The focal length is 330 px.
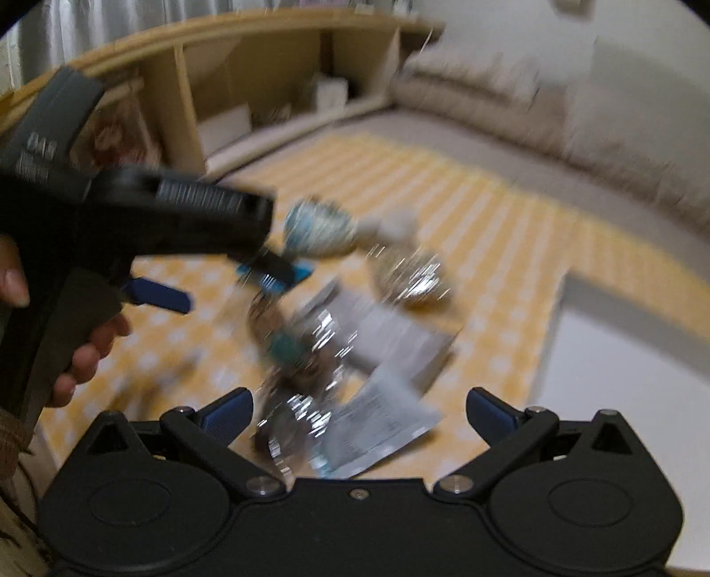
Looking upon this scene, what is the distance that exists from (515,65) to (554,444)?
40.47 inches

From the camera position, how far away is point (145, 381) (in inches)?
9.95

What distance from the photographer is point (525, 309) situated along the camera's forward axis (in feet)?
1.117

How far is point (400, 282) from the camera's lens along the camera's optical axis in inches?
12.98

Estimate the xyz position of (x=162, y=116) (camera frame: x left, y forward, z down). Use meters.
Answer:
(0.364, 0.441, -0.349)

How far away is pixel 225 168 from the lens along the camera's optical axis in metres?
0.537

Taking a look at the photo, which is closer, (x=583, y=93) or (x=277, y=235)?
(x=277, y=235)

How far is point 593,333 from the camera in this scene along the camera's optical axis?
30.6cm

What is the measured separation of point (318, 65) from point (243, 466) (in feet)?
3.834

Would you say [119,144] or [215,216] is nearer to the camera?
[215,216]

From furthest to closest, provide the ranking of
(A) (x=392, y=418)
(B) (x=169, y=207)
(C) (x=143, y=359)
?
(C) (x=143, y=359)
(A) (x=392, y=418)
(B) (x=169, y=207)

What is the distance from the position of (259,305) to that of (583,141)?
83.5cm

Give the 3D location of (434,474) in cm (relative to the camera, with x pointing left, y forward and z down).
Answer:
(-5.2, 21.6, 12.1)

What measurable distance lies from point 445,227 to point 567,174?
462 mm

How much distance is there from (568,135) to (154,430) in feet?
3.079

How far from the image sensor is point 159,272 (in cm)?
35.6

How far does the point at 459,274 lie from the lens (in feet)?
1.259

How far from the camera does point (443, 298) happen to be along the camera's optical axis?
34.5 centimetres

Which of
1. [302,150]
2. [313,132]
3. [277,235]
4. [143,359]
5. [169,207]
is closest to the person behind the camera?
[169,207]

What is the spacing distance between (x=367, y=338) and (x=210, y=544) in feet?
0.816

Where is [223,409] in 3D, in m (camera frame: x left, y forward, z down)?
(0.048, 0.102, 0.034)

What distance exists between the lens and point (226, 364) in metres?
0.276

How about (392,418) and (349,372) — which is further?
(349,372)
